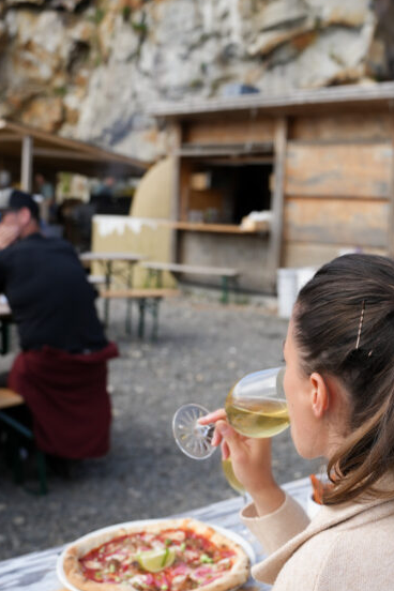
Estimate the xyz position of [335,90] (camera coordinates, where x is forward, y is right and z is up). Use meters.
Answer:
(11.30, 2.13, 3.15)

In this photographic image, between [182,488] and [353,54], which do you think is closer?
[182,488]

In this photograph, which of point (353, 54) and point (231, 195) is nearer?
point (231, 195)

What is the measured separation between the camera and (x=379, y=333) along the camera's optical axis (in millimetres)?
1164

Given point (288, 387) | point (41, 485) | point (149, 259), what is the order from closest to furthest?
point (288, 387) < point (41, 485) < point (149, 259)

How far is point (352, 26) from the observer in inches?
789

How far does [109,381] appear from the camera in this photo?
7.86m

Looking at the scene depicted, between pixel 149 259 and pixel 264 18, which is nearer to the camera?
pixel 149 259

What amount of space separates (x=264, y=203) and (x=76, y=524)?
1401 cm

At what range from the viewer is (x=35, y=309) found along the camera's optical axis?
512cm

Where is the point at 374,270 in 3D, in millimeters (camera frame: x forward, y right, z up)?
(1249, 303, 43)

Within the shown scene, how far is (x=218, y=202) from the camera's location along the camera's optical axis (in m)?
15.7

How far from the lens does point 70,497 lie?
5019mm

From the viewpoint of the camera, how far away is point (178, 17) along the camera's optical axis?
24.0 m

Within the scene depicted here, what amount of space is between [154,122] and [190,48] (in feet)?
8.84

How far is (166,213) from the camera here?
15514mm

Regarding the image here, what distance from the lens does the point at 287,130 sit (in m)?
12.5

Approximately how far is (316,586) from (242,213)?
1642cm

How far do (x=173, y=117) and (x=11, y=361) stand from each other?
24.2 feet

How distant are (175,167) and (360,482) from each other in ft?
44.5

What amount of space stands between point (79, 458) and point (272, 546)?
3.64m

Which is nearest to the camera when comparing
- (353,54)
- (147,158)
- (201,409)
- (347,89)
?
(201,409)

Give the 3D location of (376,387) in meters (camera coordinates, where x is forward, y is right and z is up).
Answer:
(1.18, 0.29, -0.15)
